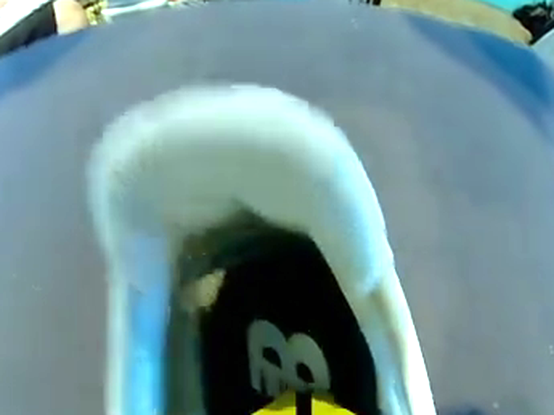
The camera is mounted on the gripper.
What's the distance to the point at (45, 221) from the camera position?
0.171 meters

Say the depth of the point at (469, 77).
0.220 meters

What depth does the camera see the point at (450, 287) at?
0.153 meters

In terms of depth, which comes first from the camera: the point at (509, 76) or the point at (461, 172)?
The point at (461, 172)

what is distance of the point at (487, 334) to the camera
0.142 meters

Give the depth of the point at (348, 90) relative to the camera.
0.206 meters

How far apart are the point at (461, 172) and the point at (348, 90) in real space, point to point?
0.086 meters

